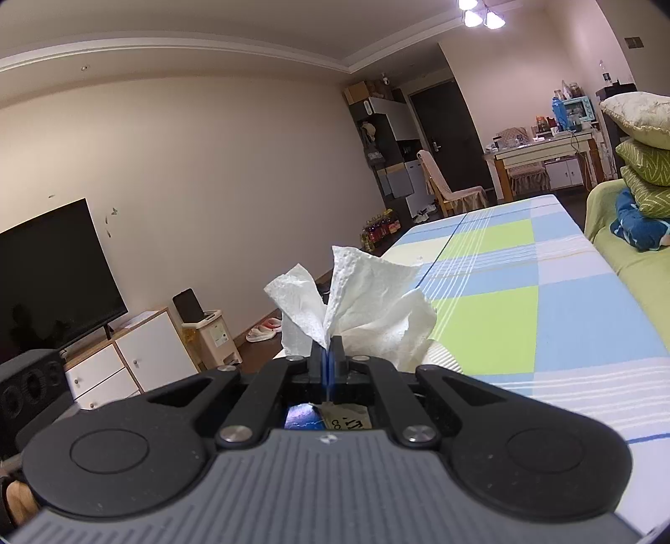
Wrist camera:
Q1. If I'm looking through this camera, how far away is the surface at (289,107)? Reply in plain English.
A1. Approximately 11.4 feet.

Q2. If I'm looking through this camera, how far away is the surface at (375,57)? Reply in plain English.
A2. Approximately 12.6 feet.

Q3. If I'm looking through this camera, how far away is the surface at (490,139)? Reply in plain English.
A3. Approximately 12.1 feet.

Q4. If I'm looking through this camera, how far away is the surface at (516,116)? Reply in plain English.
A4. Approximately 10.9 feet.

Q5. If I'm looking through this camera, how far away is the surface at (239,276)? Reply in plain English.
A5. Approximately 8.7 feet.

